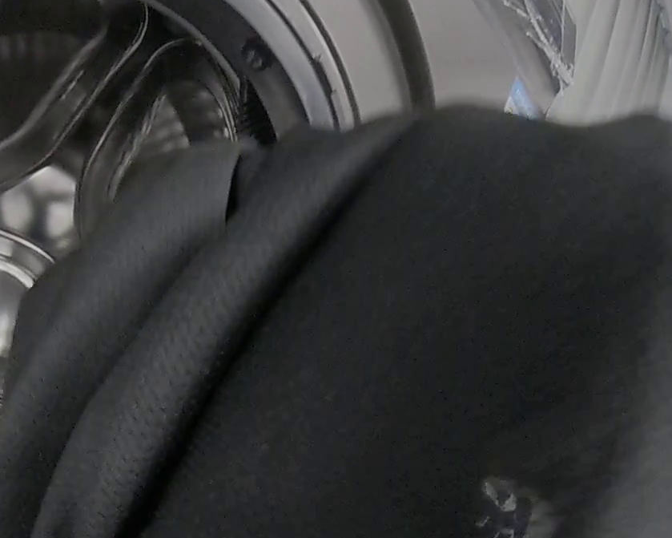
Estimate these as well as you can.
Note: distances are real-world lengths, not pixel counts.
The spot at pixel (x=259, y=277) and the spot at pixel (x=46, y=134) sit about 0.413 m from each other.
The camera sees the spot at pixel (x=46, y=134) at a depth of 0.358 m.
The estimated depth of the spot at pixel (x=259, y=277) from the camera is 0.074 m.
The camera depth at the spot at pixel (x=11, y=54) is 0.342 m.
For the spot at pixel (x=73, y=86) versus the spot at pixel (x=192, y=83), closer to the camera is the spot at pixel (x=73, y=86).
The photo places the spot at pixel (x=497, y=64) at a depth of 0.298 m.
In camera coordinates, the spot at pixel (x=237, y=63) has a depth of 0.230 m.
